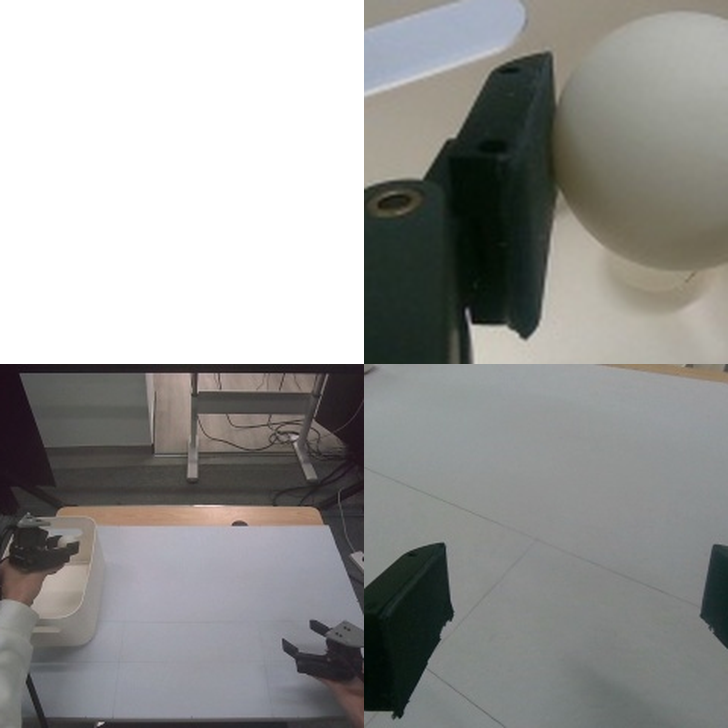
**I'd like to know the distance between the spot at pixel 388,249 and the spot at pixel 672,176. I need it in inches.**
1.8

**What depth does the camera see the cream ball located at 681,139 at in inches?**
3.8

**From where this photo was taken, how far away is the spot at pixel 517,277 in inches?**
3.5

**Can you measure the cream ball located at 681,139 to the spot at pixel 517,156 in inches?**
1.1

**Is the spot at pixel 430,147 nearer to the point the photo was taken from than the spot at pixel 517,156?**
no

